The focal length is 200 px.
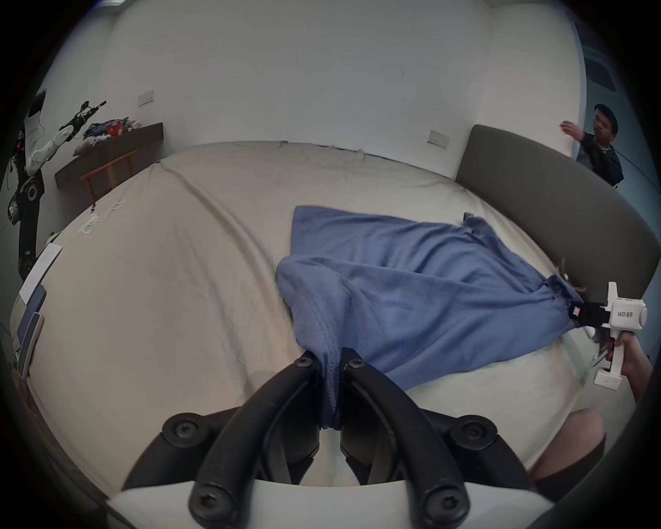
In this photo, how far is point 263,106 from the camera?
901mm

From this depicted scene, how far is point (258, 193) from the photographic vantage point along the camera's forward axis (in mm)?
425

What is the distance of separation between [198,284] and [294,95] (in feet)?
4.06

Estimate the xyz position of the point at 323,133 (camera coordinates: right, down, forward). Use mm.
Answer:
(-49, -832, 1057)

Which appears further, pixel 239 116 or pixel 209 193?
pixel 239 116

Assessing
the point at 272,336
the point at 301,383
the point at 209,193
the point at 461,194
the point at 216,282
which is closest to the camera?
the point at 301,383

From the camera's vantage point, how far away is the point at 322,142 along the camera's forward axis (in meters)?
1.09

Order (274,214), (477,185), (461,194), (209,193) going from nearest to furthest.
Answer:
(274,214)
(209,193)
(461,194)
(477,185)

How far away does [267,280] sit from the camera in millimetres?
239

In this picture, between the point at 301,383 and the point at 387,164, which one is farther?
the point at 387,164

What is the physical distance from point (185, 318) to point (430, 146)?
5.093 ft

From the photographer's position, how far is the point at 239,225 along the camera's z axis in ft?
1.04

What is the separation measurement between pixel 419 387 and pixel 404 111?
1421 millimetres

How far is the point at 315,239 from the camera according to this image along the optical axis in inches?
11.93

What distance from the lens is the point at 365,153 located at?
3.739 ft

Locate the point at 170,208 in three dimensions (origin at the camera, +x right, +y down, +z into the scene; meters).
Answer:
(-0.363, -0.128, 0.335)

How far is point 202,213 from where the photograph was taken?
33.5cm

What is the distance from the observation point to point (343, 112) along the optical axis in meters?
0.97

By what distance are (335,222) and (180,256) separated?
264 millimetres

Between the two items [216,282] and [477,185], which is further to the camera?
[477,185]

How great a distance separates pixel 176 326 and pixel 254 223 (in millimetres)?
220

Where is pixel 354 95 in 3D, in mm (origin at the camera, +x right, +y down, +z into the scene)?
(141, -1032, 891)

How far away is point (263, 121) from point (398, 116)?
85.4cm
